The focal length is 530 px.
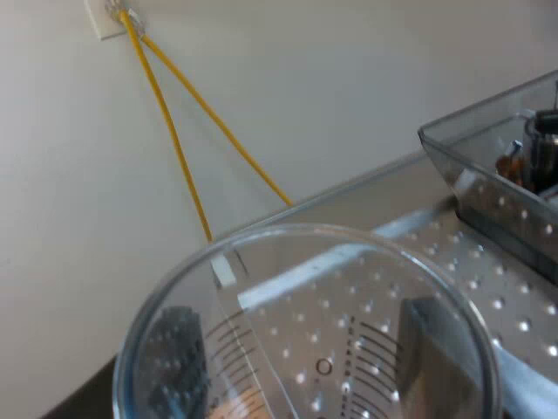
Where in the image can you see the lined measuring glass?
(297, 288)

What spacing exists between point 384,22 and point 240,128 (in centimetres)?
35.2

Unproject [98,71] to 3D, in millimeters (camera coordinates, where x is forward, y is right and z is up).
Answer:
(891, -314, 253)

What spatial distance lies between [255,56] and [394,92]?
324 millimetres

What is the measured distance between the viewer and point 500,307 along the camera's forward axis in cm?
27.5

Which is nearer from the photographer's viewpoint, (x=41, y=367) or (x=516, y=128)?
(x=516, y=128)

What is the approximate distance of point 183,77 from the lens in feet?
3.061

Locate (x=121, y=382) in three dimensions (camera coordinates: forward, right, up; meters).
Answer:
(0.083, -0.026, -0.025)

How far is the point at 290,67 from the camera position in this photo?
100.9 centimetres

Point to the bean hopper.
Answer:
(475, 161)

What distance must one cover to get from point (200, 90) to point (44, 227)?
0.372 metres

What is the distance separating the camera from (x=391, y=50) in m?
1.078

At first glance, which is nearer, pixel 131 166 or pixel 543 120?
pixel 543 120

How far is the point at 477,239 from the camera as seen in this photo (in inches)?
12.58

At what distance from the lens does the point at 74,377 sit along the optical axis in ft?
3.584

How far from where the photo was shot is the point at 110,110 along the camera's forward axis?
922mm

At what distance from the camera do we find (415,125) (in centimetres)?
118.0

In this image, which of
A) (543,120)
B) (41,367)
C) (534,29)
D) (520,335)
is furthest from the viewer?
(534,29)

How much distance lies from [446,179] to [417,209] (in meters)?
0.031
